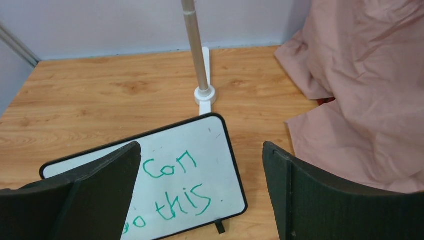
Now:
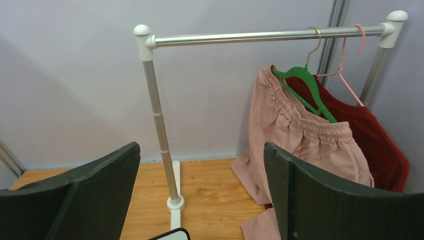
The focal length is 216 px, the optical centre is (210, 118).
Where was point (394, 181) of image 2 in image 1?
out of view
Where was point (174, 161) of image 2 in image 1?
[202, 49]
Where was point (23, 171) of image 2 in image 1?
[38, 61]
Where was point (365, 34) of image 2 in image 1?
out of view
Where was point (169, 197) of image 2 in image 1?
[197, 88]
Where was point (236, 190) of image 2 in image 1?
[281, 83]
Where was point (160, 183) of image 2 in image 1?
[185, 73]
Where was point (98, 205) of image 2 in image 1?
on the gripper
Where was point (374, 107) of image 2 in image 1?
out of view
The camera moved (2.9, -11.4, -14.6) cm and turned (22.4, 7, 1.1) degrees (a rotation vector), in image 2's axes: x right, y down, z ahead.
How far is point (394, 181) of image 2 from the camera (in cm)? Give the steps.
Same point in image 1: out of view, so can't triangulate
Estimated depth ≈ 36.7 cm
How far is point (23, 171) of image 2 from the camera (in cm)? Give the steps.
Same point in image 1: (38, 61)
Lens distortion: small
With the camera's turn undone = (38, 61) rotated by (-22.4, -7, -1.1) degrees = (-5, 149)
Disparity in x = -5 - 23 = -28 px
Pixels from centre = -5 - 210 = -215 px
Depth = (focal length * move right - pixels from centre * move ahead) / disparity = (216 * 2.9 - (-215) * (-14.6)) / (-28) = (626.4 - 3139) / (-28) = -2512.6 / (-28) = 89.7 cm
